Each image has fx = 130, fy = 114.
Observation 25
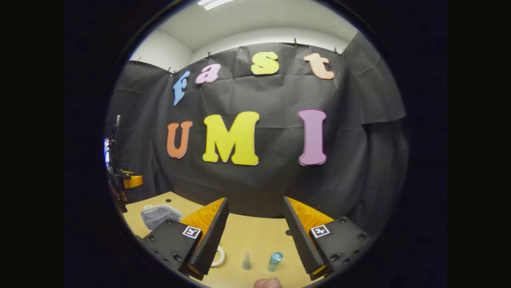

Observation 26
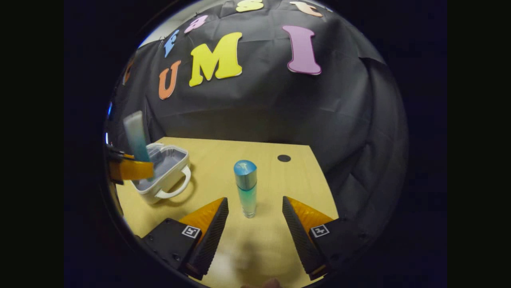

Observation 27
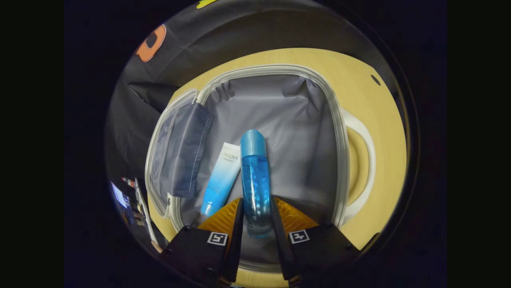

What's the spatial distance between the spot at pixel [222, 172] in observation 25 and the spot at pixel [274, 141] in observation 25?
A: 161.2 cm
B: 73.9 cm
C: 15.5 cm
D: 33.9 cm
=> D
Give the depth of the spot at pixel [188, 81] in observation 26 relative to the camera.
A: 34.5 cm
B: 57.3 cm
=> B
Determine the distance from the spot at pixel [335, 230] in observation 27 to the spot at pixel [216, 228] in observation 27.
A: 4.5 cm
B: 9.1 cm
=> B
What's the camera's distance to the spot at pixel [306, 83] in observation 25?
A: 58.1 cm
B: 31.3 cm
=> A
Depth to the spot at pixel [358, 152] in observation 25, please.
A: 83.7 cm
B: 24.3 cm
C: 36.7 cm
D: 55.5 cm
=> D
